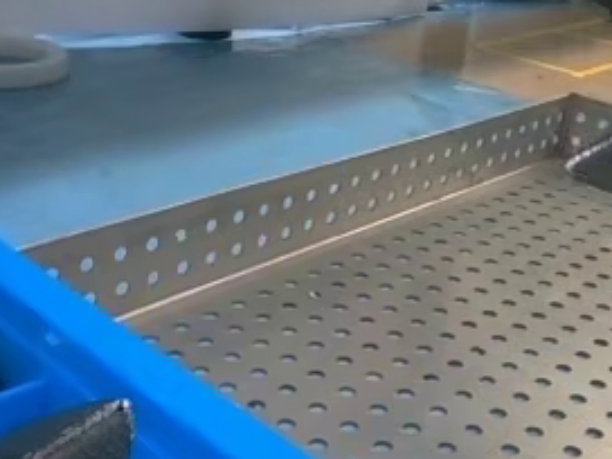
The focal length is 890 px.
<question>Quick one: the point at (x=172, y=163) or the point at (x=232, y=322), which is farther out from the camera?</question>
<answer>the point at (x=172, y=163)</answer>
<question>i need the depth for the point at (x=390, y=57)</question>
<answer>~798 millimeters</answer>
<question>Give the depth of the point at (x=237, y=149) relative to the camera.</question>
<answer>~549 millimeters</answer>
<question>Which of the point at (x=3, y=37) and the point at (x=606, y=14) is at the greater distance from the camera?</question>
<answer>the point at (x=606, y=14)</answer>
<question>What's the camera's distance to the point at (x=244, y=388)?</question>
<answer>~309 millimeters</answer>
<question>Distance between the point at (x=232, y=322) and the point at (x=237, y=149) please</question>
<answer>~215 millimeters</answer>
